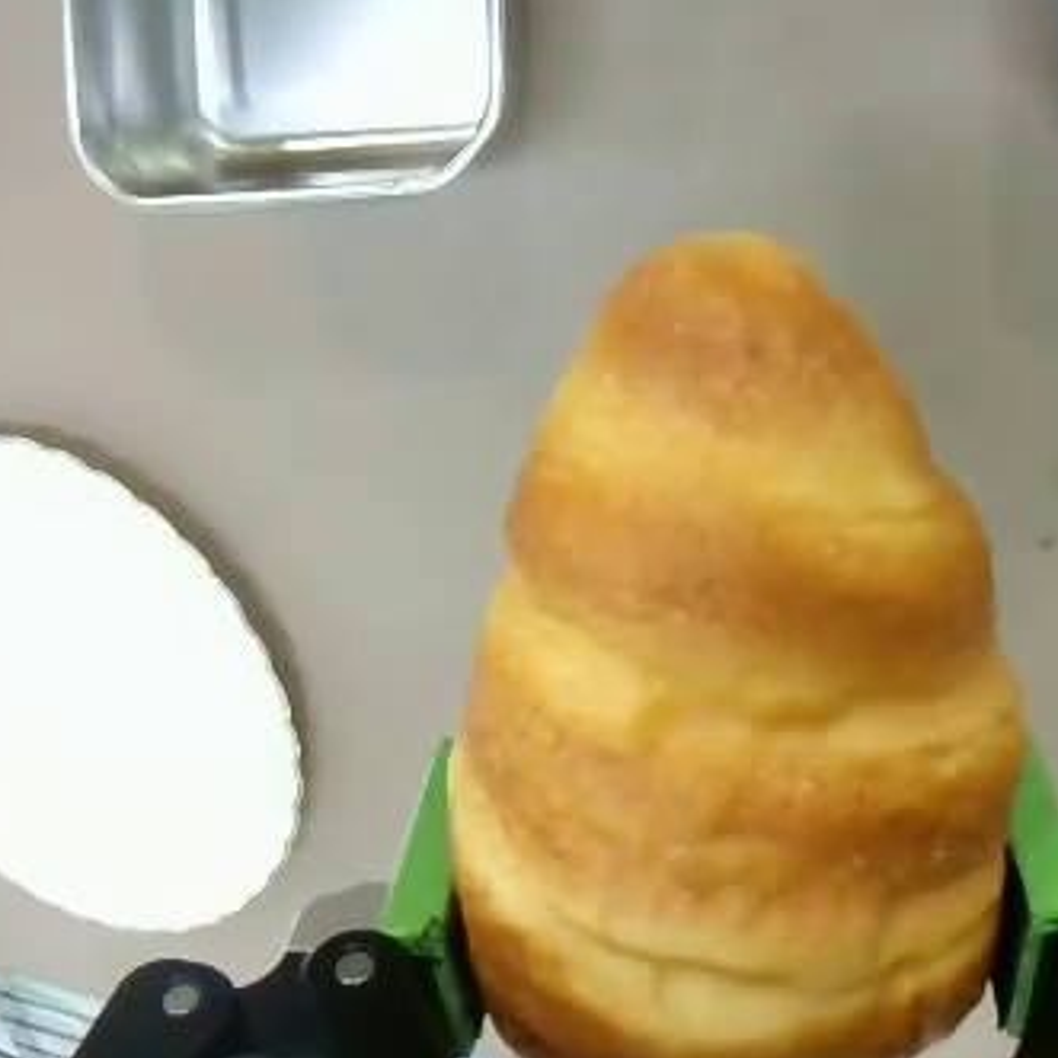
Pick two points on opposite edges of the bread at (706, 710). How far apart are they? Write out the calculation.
Physical size ≈ 5.3 cm
Edges: (475, 675), (1022, 760)
Size in the image = √((1022 − 475)² + (760 − 675)²) = 554 px
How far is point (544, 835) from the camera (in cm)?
10.0
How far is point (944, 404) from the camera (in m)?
0.337
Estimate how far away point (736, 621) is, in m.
0.095
